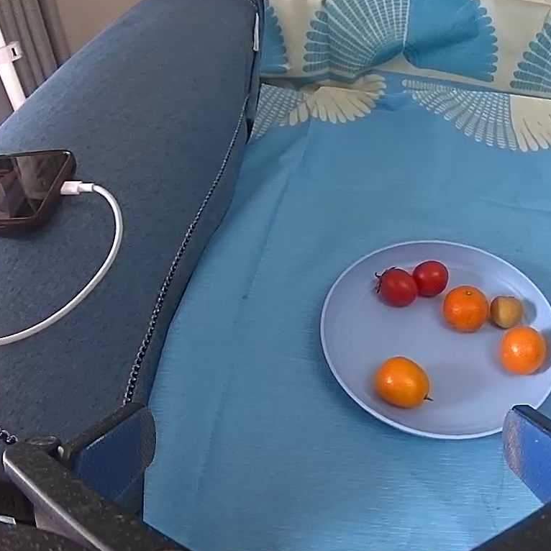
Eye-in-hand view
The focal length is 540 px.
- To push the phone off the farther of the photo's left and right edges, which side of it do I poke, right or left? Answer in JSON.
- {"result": "left"}
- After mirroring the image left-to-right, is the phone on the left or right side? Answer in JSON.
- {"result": "right"}
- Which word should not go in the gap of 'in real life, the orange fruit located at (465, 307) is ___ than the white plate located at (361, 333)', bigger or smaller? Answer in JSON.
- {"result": "bigger"}
